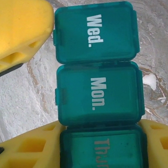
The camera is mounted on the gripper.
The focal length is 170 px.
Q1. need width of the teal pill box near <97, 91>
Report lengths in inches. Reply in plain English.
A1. Edge to edge, the teal pill box near <97, 91> spans 1in.

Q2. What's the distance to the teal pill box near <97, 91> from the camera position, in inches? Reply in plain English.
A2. The estimated depth of the teal pill box near <97, 91> from the camera is 3in.

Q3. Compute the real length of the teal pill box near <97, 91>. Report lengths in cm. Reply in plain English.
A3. Lengthwise, the teal pill box near <97, 91> comes in at around 4cm.

